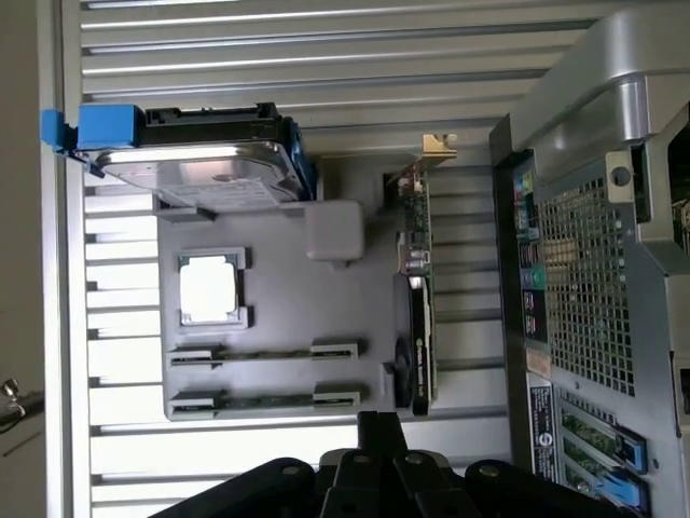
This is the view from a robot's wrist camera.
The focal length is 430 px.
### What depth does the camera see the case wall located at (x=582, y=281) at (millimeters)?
246

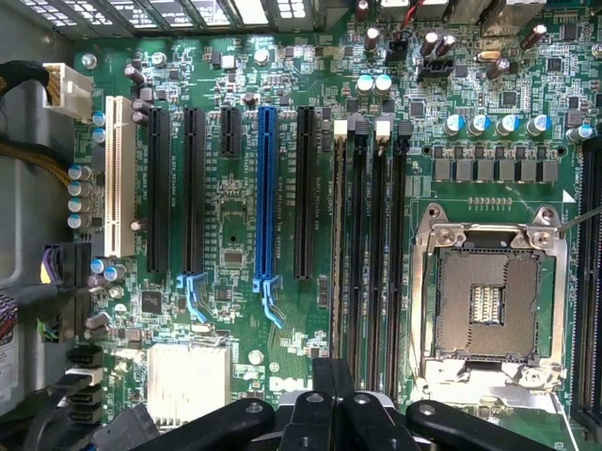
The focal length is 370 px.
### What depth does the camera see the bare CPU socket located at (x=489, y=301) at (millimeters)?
192

